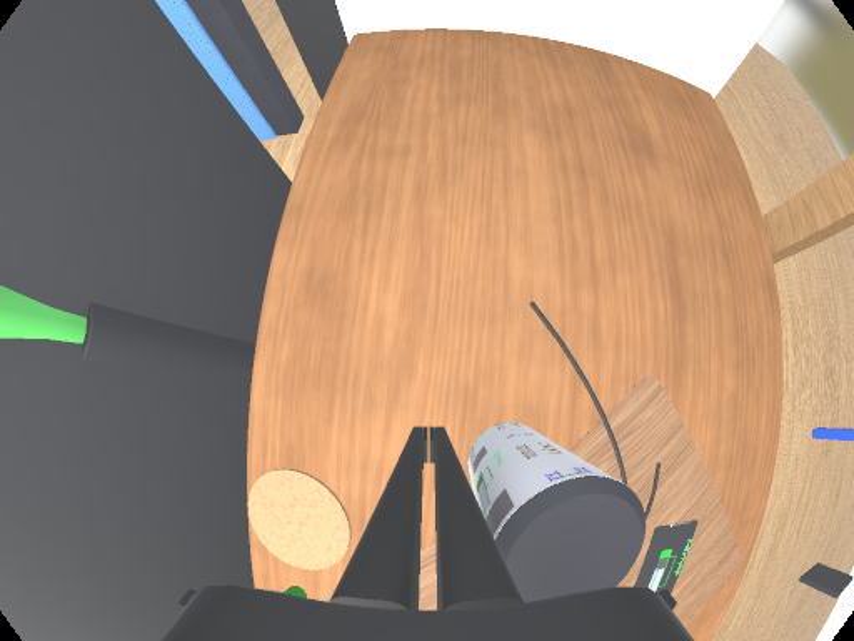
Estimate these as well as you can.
Q1. Forward gap along the approach axis between gripper tips and the coaster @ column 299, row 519? Tell me briefly.
A1. Looks like 0.029 meters.

Q2. What left-right shift would put the TCP in line with the can? Answer in a sentence.
A2. It's 0.035 meters right.

Q3. Which way, and how far, should the hand shift sideways to be centered on the coaster? Answer in a sentence.
A3. It comes to 0.098 meters left.

